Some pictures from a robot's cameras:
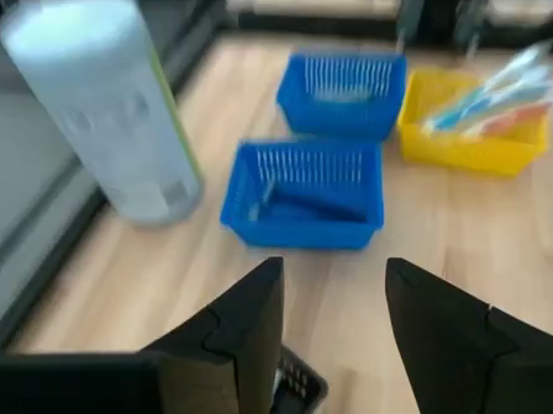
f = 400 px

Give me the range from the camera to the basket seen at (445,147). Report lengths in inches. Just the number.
17.2

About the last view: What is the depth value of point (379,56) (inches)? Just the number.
20.4

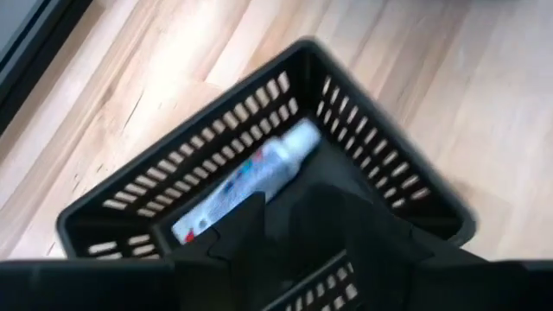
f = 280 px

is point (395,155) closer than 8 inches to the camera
Yes

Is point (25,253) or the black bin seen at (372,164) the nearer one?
black bin seen at (372,164)

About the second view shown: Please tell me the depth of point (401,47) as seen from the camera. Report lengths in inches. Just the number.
7.3

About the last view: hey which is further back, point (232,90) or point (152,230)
point (152,230)

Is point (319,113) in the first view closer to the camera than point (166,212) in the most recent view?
No

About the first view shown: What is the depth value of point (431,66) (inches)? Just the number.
22.9

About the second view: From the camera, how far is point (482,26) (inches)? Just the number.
7.1

